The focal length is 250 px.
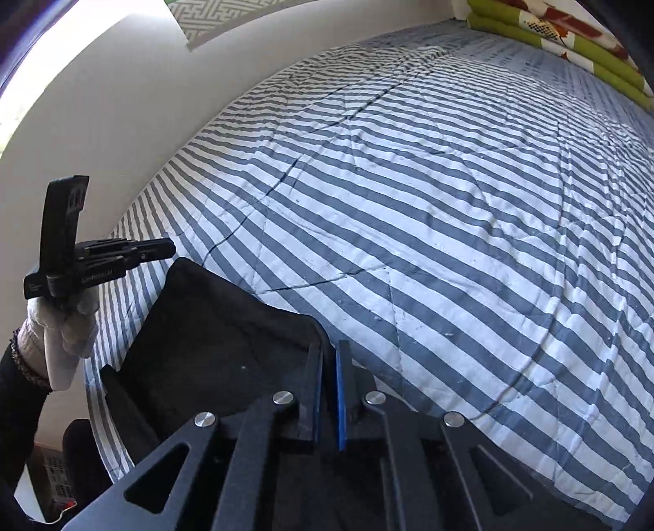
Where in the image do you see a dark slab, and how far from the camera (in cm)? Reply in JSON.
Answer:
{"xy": [213, 334], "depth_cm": 19.0}

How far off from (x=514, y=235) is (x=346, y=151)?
0.605 ft

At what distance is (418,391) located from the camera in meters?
0.125

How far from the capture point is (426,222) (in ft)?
0.573

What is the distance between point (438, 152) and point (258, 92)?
0.521 m

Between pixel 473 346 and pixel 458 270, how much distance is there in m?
0.052

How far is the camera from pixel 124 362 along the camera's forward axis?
211 millimetres

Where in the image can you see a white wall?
(122, 114)

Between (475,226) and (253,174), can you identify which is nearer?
(475,226)

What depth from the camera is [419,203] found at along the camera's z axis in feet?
0.605

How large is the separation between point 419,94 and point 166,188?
462 millimetres

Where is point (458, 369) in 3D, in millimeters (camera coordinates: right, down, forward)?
(72, 47, 123)

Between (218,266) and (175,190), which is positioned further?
(175,190)

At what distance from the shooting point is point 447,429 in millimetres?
60

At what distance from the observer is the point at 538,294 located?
0.125 metres

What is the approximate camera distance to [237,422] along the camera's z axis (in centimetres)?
6.7

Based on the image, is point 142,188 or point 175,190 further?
point 142,188

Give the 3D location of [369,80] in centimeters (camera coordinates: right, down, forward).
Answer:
(6.7, -35.9, 33.0)

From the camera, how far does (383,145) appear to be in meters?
0.231
